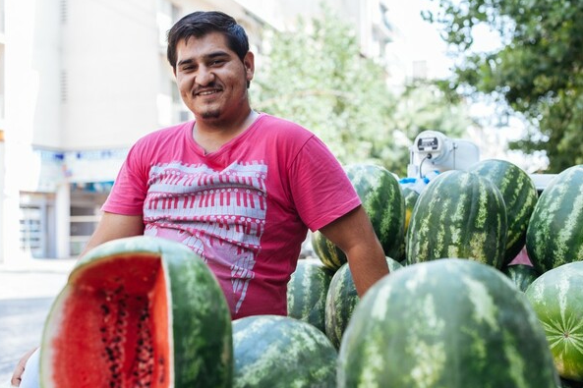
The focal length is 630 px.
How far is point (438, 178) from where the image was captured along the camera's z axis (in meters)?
2.32

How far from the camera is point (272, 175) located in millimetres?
2017

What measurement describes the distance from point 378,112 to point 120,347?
67.6 ft

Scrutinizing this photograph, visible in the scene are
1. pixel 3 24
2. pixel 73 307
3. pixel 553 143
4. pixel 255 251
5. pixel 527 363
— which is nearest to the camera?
pixel 527 363

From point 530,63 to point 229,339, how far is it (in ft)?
25.5

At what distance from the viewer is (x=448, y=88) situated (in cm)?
1000

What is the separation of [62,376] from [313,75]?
1840cm

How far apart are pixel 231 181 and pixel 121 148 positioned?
18.8m

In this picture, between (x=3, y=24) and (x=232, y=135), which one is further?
(x=3, y=24)

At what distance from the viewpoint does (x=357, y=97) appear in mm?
20065

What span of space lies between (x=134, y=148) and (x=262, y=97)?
1609 centimetres

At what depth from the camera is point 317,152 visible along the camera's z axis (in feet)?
6.80

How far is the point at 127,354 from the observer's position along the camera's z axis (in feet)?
3.77

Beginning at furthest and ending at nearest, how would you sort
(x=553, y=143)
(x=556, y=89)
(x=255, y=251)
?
(x=553, y=143) > (x=556, y=89) > (x=255, y=251)

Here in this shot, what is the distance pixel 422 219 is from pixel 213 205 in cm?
77

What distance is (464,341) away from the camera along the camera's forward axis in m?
0.90

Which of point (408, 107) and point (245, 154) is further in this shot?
point (408, 107)

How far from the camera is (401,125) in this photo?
23.1m

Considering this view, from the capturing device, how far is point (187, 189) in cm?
197

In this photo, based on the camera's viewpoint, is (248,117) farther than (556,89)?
No

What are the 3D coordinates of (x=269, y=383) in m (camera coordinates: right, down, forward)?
(-0.04, 0.37, 1.21)

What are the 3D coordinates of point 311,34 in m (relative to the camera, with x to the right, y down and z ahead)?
(0.67, -5.44, 21.37)

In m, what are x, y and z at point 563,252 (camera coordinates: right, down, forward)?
(0.92, 0.20, 2.12)
